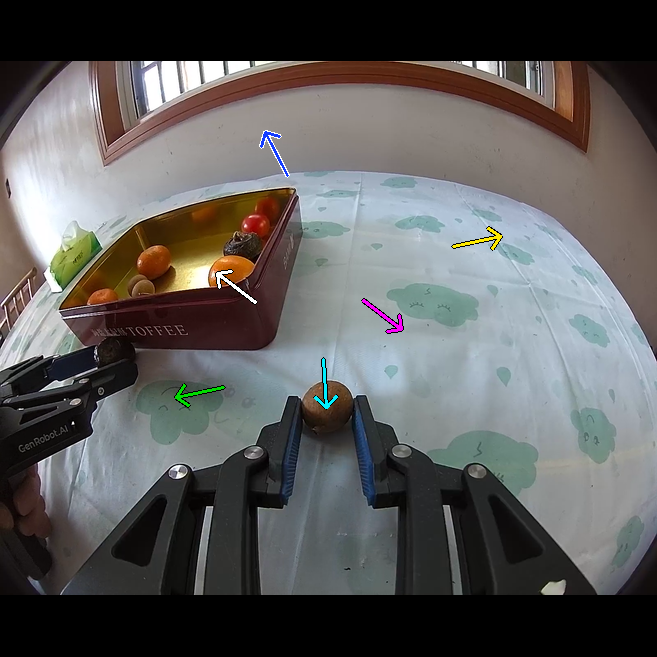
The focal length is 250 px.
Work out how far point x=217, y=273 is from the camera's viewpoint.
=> 172 mm
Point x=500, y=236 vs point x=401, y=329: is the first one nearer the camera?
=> nope
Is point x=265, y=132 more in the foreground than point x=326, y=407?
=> nope
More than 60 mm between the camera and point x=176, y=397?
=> yep
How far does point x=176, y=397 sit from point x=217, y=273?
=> 94 mm
